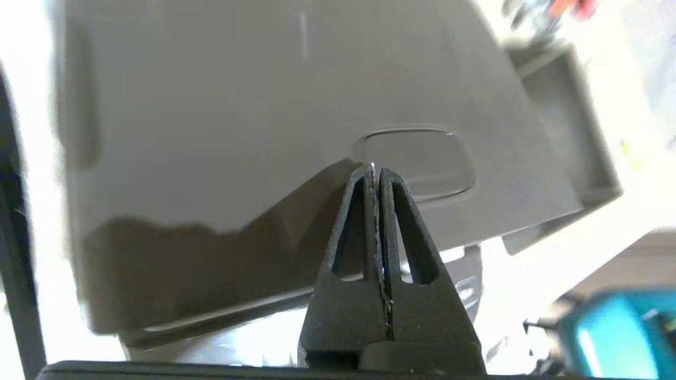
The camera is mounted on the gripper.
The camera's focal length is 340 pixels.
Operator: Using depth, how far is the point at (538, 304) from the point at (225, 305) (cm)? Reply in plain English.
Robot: Taking depth into account, the point at (538, 304) and the point at (225, 305) are 59.9 cm apart.
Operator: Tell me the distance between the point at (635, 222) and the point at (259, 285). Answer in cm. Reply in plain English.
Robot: The 3D distance between the point at (635, 222) and the point at (259, 285) comes to 94.4 cm.
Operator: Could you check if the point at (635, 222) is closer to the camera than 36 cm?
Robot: No.
